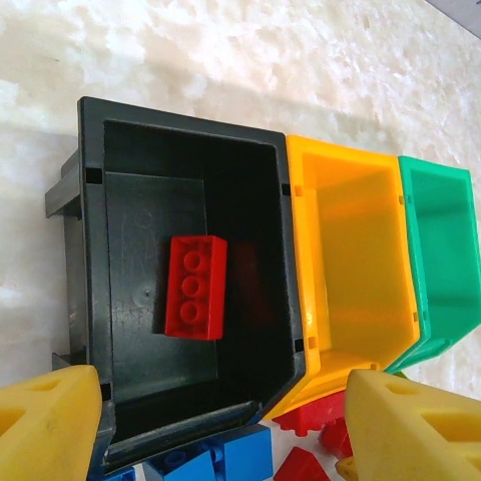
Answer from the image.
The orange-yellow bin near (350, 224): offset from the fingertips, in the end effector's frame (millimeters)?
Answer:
right 106, down 58, forward 234
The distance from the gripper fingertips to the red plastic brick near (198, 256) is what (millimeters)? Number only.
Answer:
158
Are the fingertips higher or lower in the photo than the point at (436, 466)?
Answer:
higher
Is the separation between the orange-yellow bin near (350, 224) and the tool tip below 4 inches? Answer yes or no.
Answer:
no
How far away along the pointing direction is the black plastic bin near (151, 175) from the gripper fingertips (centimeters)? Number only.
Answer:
18.8
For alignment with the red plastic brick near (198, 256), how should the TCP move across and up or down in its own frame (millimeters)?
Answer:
left 15, down 44
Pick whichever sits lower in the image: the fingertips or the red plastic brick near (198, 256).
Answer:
the fingertips
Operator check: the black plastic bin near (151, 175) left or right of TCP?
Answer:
left
